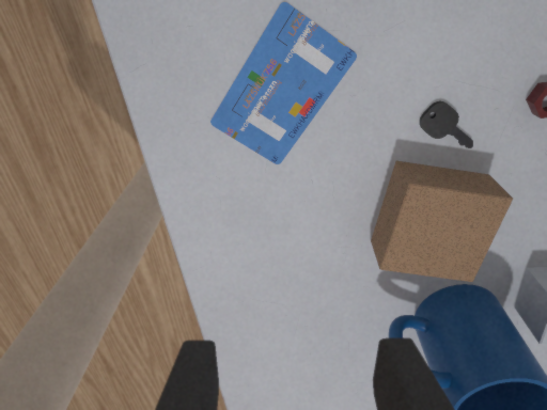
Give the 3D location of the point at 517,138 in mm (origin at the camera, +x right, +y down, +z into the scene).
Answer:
(158, -43, 272)

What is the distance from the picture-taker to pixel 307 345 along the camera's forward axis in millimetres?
368

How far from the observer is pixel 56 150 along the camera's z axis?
3.537 feet

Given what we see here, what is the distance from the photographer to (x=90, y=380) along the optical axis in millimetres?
1510

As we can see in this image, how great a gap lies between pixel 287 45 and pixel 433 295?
0.221 meters

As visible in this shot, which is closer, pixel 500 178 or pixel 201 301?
pixel 500 178

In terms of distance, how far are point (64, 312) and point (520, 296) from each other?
1.616ft

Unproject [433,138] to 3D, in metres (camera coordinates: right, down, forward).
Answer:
(0.104, -0.043, 0.273)

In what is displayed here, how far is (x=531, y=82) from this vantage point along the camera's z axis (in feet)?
0.837

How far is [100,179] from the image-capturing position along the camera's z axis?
111.7cm

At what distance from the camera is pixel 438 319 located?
315 mm

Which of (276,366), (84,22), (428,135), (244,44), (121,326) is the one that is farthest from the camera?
(121,326)

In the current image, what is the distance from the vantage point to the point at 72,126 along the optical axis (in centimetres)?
104.6

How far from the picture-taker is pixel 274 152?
280mm

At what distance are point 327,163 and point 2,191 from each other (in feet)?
3.780

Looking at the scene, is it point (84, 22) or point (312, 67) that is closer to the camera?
point (312, 67)
